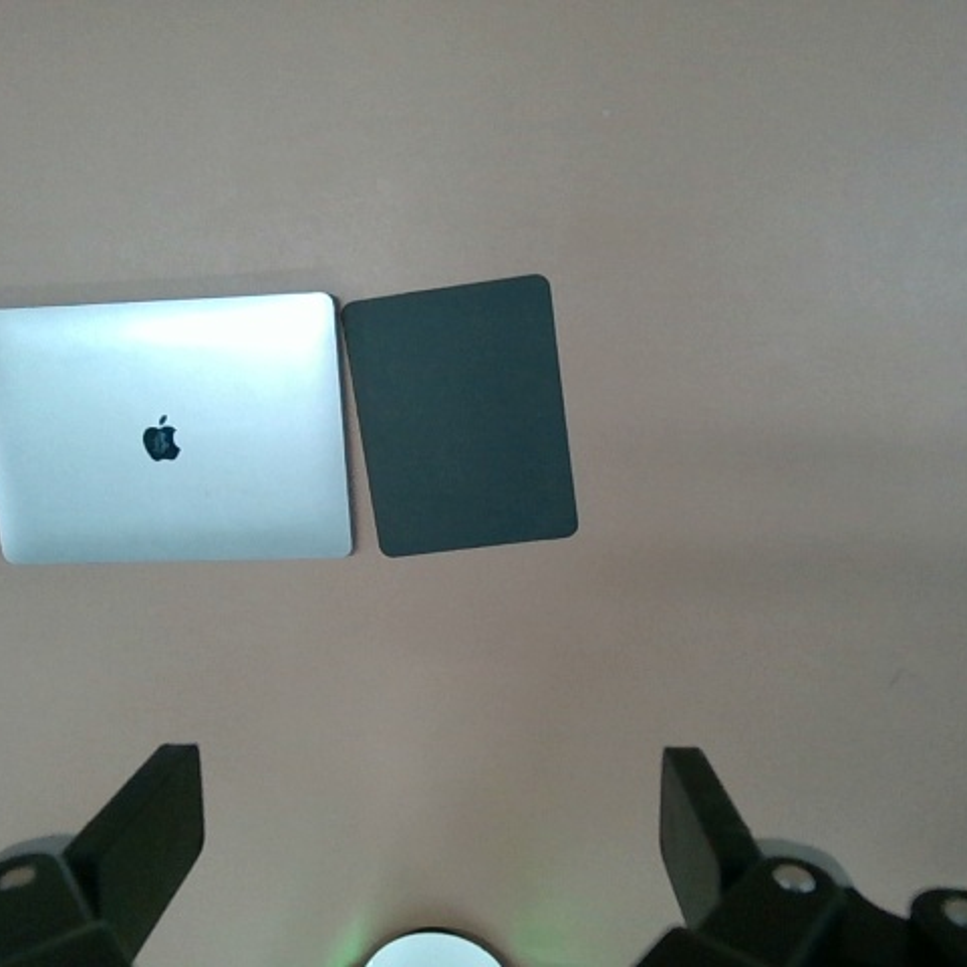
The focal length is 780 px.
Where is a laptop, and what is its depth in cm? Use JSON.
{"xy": [158, 432], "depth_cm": 63.1}
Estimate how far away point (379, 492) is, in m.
0.639
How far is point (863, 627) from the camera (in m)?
0.637
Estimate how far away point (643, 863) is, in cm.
68.8
